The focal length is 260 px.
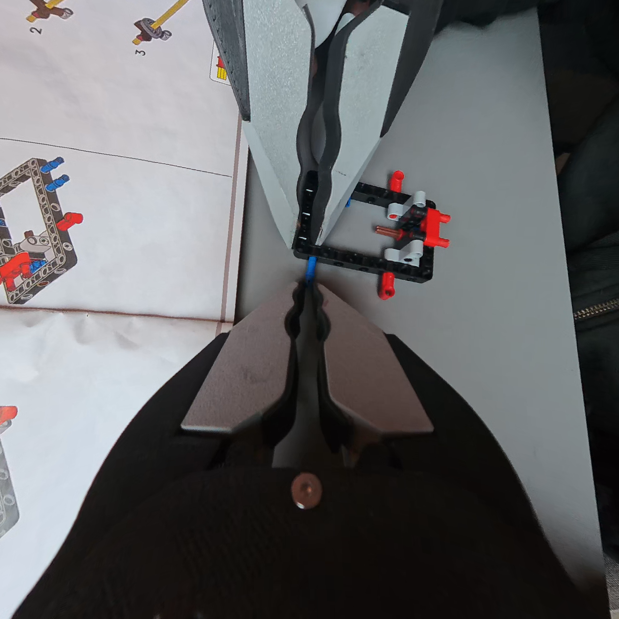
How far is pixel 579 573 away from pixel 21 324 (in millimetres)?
334

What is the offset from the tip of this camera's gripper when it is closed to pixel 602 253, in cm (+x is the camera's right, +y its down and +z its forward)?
(21.9, -2.7, 4.2)

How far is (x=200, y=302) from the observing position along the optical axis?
0.446ft

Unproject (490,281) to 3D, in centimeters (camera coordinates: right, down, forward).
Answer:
(12.9, -2.0, 18.5)

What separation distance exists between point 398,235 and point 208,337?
129 millimetres

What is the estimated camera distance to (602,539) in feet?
0.605

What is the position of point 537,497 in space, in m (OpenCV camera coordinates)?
(0.143, 0.118, 0.163)

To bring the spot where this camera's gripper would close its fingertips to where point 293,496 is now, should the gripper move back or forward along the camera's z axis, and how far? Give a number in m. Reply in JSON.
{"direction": "back", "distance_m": 0.102}

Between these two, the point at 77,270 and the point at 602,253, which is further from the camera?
the point at 602,253

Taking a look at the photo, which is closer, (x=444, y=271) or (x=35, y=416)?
(x=35, y=416)

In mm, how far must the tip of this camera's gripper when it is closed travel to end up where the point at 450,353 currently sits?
102

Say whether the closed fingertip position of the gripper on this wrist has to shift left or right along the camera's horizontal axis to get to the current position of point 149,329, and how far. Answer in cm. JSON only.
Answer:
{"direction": "left", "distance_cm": 7.6}

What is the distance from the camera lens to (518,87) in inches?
9.00

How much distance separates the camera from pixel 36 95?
13.5cm

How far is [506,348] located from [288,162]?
0.183 m

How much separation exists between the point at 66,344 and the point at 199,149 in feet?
0.400

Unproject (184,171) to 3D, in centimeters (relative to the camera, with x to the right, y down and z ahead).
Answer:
(-7.0, -7.7, 14.6)

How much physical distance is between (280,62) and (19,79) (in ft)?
0.479

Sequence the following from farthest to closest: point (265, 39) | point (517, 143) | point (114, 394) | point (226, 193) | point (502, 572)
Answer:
point (517, 143)
point (226, 193)
point (114, 394)
point (265, 39)
point (502, 572)

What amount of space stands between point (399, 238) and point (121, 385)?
17.1 centimetres

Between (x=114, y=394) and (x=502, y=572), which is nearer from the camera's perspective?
(x=502, y=572)

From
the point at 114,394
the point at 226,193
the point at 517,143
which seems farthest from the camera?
the point at 517,143

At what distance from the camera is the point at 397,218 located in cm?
17.1

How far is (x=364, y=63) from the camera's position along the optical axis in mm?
106

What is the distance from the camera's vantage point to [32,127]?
132 millimetres

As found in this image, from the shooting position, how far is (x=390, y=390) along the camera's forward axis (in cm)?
7.4

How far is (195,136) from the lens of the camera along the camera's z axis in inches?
5.94
